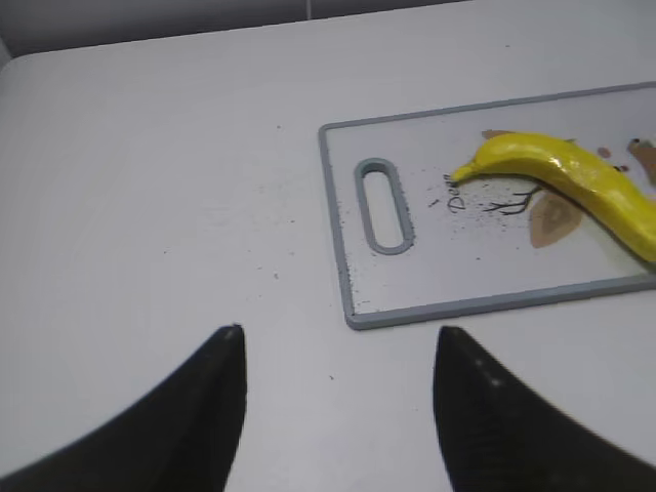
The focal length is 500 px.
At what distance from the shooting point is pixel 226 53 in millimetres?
603

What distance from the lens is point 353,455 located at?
12.79 inches

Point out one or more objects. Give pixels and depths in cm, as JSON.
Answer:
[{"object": "board", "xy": [350, 296], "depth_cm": 38.9}]

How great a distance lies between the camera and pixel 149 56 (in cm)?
60.6

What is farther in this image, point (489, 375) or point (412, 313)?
point (412, 313)

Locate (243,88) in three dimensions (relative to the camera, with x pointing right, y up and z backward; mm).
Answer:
(-97, 158, -561)

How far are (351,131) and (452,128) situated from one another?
10.1cm

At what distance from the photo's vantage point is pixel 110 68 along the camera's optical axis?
59.6cm

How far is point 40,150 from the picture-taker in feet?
1.692

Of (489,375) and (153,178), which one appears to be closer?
(489,375)

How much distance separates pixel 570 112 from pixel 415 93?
0.509 feet

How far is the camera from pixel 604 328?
1.212 ft

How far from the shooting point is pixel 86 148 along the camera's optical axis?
1.688 ft

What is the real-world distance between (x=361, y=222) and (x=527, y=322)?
15.2 centimetres

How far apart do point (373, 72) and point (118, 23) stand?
0.341m

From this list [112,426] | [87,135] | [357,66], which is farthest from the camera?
[357,66]

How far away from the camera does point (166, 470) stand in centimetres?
6.8

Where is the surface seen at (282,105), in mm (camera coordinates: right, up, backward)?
(-52, 135, -540)
